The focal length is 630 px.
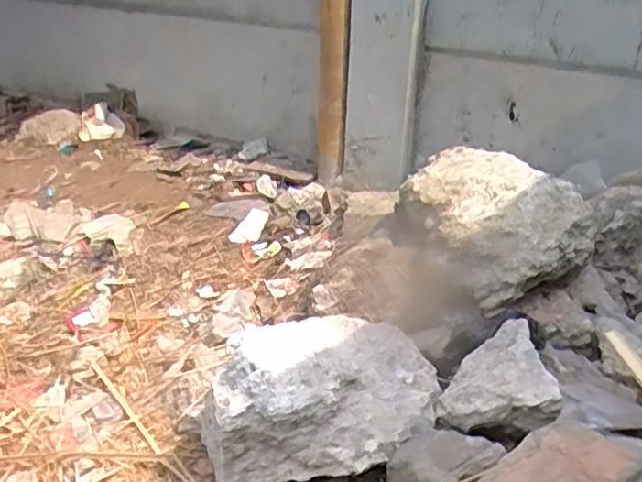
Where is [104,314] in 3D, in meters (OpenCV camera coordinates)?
(-0.449, 0.153, 1.278)

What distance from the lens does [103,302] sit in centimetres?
130.3

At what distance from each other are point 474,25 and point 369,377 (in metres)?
0.906

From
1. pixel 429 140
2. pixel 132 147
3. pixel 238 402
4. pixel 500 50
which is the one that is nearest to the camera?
pixel 238 402

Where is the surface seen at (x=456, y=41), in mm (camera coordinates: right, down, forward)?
(314, -463, 1486)

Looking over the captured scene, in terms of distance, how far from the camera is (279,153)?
188.9 cm

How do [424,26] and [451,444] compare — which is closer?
[451,444]

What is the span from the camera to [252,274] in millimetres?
1428

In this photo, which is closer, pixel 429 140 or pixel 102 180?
pixel 429 140

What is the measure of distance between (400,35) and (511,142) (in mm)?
362

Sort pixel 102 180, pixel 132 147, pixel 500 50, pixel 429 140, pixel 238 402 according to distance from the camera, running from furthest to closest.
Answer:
pixel 132 147, pixel 102 180, pixel 429 140, pixel 500 50, pixel 238 402

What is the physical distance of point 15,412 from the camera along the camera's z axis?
3.365ft

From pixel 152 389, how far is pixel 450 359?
516mm

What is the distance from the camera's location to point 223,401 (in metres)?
0.829

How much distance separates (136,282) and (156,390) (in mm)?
345

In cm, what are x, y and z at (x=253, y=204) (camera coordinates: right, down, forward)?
(-18.4, -9.8, 169.3)

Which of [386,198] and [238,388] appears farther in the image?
[386,198]

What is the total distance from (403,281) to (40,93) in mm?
1471

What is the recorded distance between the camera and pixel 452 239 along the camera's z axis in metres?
1.160

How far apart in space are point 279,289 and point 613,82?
2.639 feet

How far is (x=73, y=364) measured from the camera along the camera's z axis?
3.710 feet

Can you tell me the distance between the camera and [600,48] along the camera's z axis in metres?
1.308

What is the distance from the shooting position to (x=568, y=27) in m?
1.336
